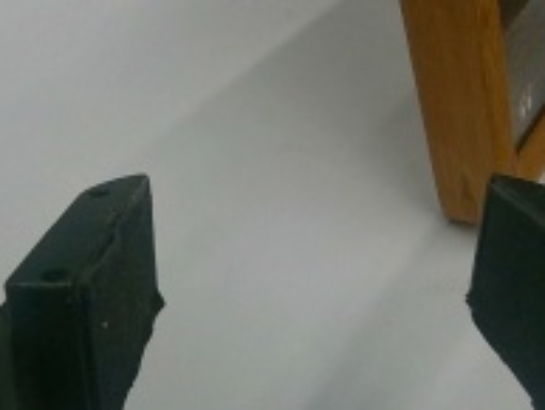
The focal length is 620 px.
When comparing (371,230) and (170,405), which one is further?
(371,230)

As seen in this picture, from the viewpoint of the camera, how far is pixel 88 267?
0.254ft

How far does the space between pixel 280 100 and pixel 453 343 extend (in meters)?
0.112

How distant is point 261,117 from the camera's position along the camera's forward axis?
0.223m

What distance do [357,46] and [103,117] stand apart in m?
0.108

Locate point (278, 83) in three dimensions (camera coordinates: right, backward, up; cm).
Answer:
(0.2, -23.7, 4.6)

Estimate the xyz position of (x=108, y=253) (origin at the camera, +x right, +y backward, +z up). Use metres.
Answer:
(-0.022, -0.083, -0.007)

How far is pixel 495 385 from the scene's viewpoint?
0.153 m

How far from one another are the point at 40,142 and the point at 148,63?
5.6cm

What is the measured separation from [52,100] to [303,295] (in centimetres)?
12.0

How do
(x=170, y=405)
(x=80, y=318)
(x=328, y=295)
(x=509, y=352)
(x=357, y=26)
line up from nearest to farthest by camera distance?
1. (x=80, y=318)
2. (x=509, y=352)
3. (x=170, y=405)
4. (x=328, y=295)
5. (x=357, y=26)

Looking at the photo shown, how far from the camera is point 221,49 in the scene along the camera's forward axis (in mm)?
251

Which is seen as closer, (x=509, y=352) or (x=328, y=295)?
(x=509, y=352)

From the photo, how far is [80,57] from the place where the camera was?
9.53 inches

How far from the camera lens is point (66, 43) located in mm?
248

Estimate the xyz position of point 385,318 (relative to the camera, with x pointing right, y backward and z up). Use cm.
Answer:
(3.1, -16.6, -3.1)

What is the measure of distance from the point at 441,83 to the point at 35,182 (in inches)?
4.96

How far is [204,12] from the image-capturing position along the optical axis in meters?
0.269

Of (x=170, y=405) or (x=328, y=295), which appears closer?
(x=170, y=405)

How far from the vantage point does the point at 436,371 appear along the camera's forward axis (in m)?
0.155

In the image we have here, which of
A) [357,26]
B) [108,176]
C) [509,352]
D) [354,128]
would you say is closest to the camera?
[509,352]

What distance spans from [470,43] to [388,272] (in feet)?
0.216

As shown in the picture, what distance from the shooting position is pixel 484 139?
0.541 ft
